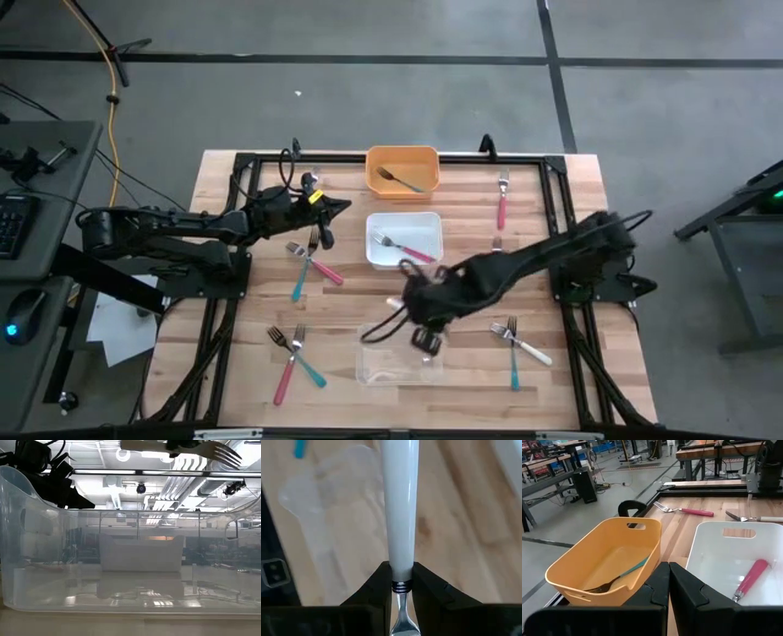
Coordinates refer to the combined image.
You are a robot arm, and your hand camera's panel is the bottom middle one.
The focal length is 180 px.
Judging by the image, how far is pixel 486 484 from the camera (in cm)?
25.7

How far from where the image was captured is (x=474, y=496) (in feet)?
0.854

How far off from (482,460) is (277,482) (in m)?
0.348

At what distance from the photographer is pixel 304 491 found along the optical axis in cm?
30.7

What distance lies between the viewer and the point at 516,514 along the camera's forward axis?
9.89 inches

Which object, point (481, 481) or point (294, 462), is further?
point (294, 462)

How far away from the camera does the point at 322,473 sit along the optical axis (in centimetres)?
30.0

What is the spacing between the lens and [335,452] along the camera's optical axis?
0.969 ft

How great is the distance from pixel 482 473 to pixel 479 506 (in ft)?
0.157

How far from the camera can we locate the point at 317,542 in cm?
30.5

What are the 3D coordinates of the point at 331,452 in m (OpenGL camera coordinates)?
(-0.103, 0.145, -0.297)

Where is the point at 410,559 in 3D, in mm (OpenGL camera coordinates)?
(10, -11, -92)

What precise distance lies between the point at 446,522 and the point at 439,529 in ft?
0.050

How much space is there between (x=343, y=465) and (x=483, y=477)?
8.64 inches

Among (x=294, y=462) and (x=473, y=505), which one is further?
(x=294, y=462)

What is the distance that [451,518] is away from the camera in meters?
0.267

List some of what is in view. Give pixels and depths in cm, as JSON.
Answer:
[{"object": "white-handled fork", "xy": [398, 505], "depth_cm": 7.7}]

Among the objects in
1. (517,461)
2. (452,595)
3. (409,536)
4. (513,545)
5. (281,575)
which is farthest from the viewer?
(281,575)
